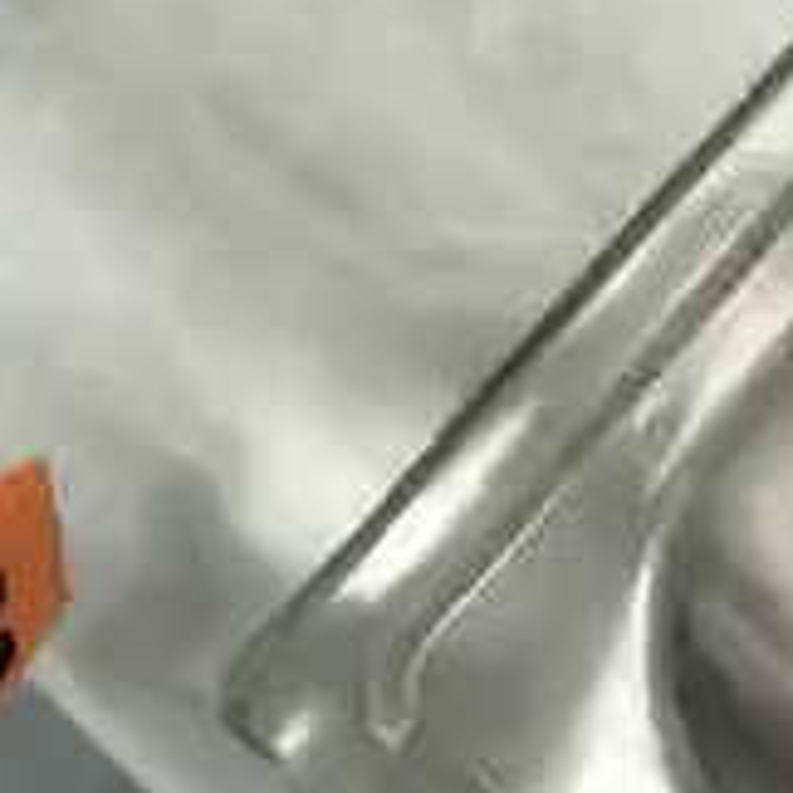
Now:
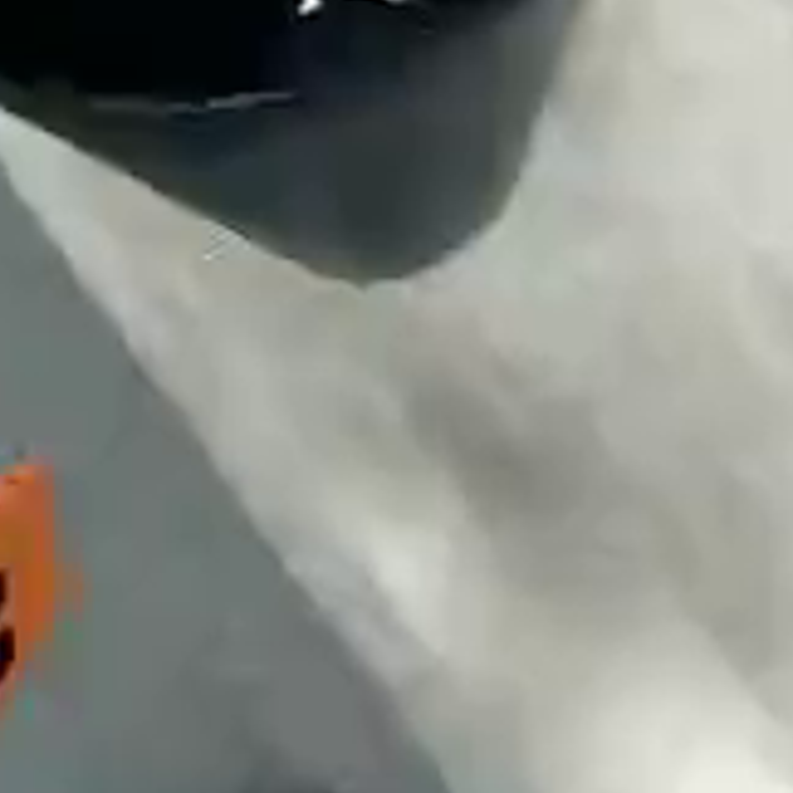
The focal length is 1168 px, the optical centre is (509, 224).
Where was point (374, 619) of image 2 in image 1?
out of view
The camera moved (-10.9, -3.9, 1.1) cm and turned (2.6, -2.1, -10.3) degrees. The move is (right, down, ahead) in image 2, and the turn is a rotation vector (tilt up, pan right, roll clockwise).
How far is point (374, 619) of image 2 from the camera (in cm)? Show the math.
Same point in image 1: out of view, so can't triangulate
Estimated depth ≈ 25.4 cm
